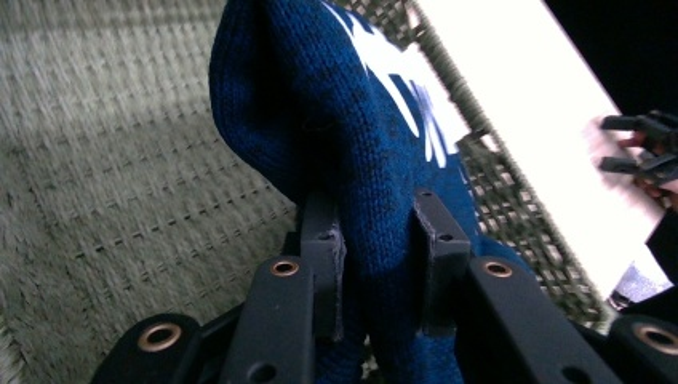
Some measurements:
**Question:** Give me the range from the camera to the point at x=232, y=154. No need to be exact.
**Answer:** about 27 centimetres

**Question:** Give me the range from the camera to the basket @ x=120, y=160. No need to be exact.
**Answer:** about 23 centimetres

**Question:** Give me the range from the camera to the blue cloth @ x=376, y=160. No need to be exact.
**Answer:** about 8 centimetres

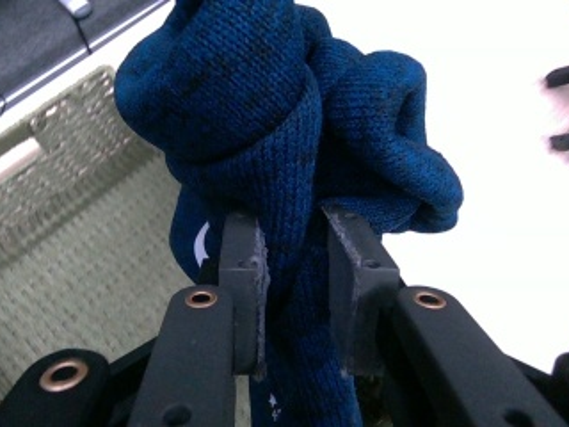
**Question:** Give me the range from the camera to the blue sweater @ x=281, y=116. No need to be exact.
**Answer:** about 9 centimetres

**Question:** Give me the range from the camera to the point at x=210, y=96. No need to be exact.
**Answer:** about 8 centimetres

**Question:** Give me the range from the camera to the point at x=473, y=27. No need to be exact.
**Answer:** about 51 centimetres

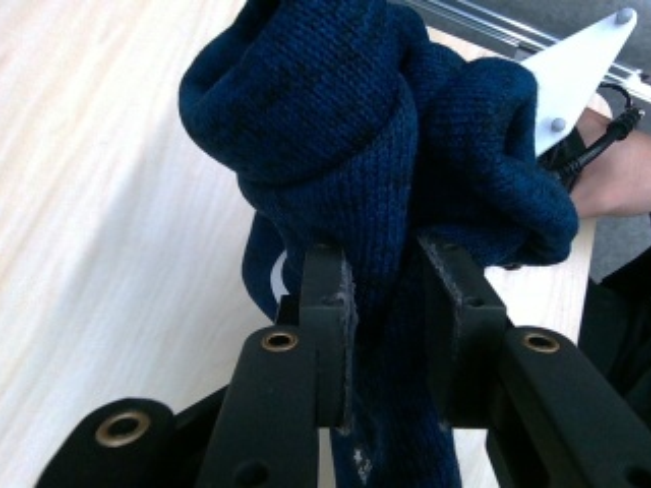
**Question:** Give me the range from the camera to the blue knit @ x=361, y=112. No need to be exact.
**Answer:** about 8 centimetres

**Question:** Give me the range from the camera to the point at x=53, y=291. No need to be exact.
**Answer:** about 30 centimetres

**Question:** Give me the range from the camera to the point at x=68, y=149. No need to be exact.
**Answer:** about 33 centimetres

